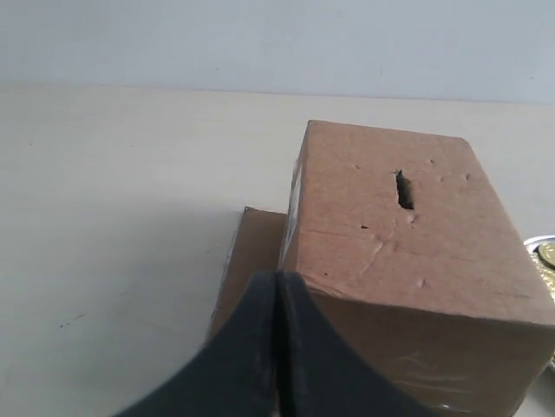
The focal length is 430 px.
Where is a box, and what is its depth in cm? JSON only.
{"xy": [403, 243], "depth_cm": 24.5}
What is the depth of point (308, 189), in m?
0.28
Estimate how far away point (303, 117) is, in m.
0.60
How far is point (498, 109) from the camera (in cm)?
67.6
